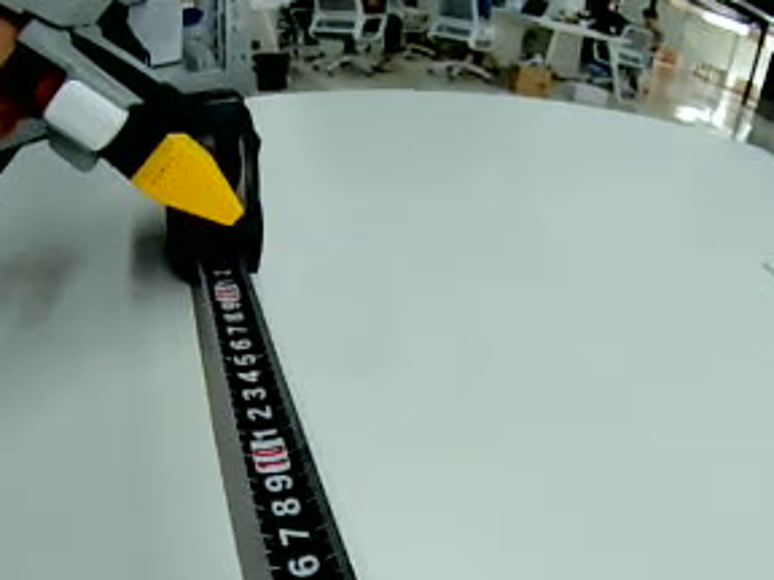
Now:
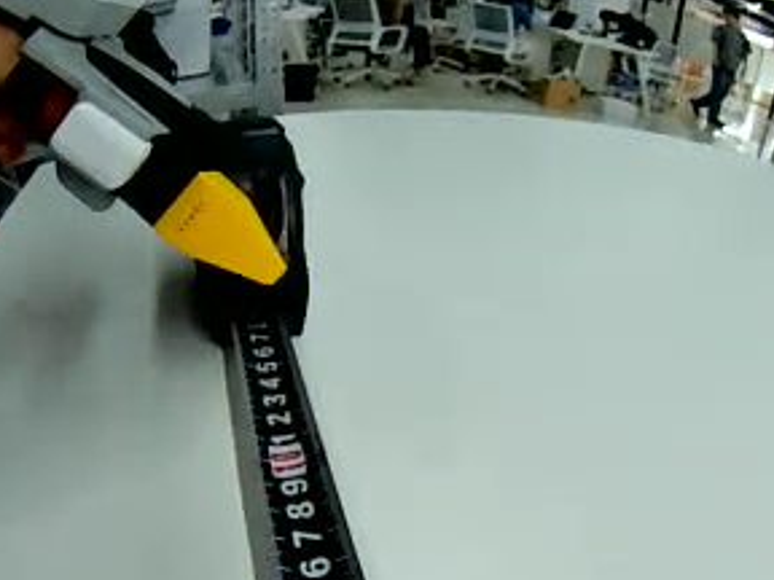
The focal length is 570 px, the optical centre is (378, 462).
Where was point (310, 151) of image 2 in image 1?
[275, 128]
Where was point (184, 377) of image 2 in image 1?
[156, 312]
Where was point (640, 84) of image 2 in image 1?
[612, 70]
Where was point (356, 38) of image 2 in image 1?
[338, 26]
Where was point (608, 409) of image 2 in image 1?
[538, 339]
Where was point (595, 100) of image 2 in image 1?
[566, 86]
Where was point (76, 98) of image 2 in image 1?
[65, 77]
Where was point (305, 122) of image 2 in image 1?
[273, 103]
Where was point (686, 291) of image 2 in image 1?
[624, 245]
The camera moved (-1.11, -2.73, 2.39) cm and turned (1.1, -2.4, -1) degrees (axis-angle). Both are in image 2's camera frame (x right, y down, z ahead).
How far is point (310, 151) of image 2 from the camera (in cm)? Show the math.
In image 1: (275, 128)
Lens distortion: too large to triangulate
Estimated depth ≈ 40.7 cm
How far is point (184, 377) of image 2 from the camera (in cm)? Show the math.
In image 1: (156, 312)
Lens distortion: too large to triangulate
Estimated depth ≈ 21.5 cm
